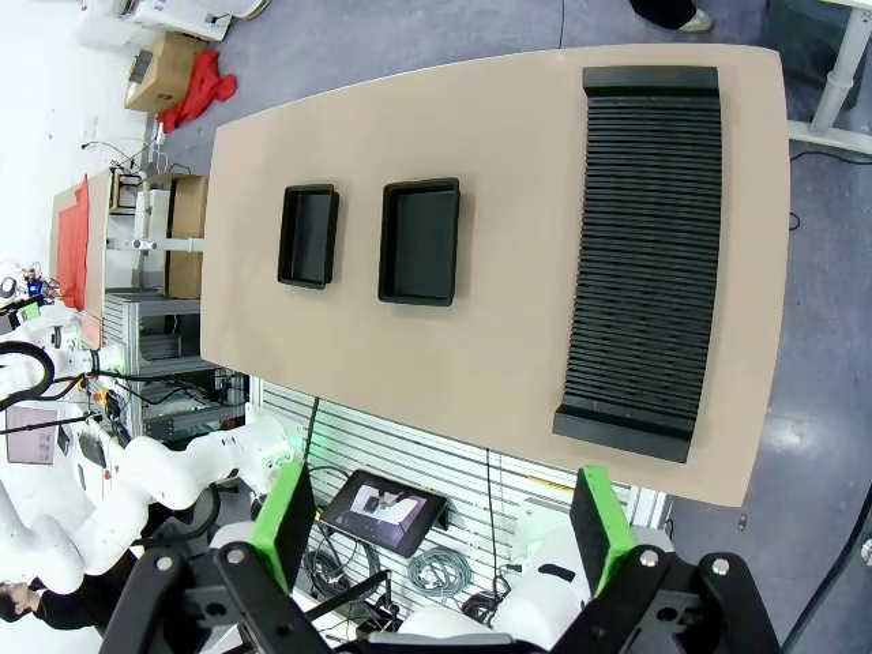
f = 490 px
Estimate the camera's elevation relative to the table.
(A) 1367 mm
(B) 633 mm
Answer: B
